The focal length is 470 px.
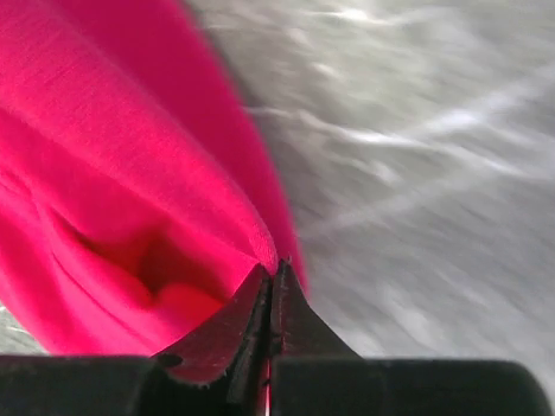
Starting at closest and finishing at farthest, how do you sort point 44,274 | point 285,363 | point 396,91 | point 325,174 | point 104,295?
point 285,363, point 396,91, point 325,174, point 104,295, point 44,274

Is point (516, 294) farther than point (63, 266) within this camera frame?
No

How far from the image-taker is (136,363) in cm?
3.4

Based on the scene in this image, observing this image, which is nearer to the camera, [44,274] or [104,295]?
[104,295]

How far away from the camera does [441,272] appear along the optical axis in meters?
0.17

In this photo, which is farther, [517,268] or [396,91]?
[517,268]

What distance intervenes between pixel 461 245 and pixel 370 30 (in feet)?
0.26

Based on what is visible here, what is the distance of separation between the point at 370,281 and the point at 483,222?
4.7 cm

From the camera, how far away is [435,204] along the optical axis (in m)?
0.15

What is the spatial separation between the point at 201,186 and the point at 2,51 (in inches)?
2.76

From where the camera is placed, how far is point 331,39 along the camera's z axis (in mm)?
130

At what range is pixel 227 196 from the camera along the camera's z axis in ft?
0.49

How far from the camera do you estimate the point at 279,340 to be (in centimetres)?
8.6

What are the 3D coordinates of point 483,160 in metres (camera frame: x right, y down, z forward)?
(0.062, -0.014, 0.138)

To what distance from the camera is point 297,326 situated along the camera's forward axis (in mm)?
92

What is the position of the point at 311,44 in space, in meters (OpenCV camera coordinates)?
(0.010, -0.046, 0.132)

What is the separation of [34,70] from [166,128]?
42 mm

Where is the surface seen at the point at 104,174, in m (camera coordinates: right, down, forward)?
(-0.059, -0.011, 0.161)

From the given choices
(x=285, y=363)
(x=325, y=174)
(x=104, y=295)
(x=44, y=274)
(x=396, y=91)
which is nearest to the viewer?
(x=285, y=363)

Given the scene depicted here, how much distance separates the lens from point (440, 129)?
13.6 cm

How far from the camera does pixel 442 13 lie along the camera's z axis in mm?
119

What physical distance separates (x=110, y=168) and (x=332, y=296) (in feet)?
0.31

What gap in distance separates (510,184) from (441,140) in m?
0.03
